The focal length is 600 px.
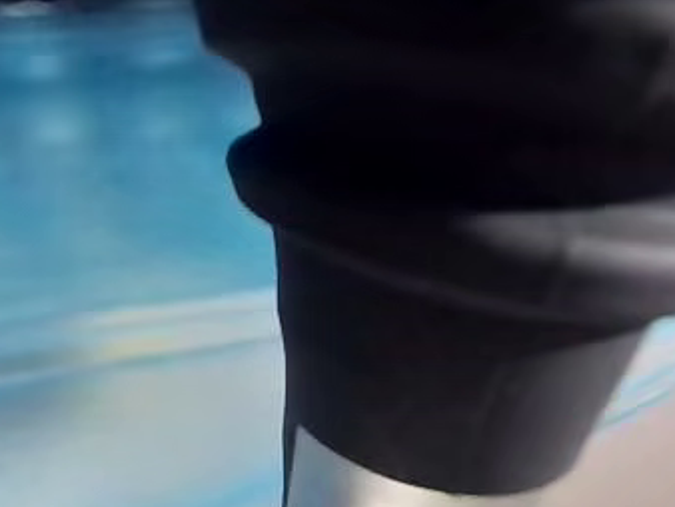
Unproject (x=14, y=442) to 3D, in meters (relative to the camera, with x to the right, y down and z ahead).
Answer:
(-0.073, 0.043, 0.125)

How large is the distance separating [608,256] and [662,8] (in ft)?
0.079

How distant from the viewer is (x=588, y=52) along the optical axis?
0.063 m

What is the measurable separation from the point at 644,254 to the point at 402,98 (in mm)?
26

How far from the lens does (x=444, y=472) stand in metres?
0.063

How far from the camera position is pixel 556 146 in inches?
2.52

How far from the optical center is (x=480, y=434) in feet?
0.202

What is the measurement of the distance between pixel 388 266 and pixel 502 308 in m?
0.011

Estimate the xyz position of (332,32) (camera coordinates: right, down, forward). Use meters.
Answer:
(-0.001, -0.021, 0.059)

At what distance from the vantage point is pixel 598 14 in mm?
62

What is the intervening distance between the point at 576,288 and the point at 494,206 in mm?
10

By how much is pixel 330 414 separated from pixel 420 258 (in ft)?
0.071

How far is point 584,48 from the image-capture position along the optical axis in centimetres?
6.3

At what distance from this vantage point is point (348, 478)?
6.6cm

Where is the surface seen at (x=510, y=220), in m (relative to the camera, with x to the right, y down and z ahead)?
(0.015, -0.003, 0.058)

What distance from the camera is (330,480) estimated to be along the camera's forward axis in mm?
68

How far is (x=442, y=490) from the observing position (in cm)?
6.3
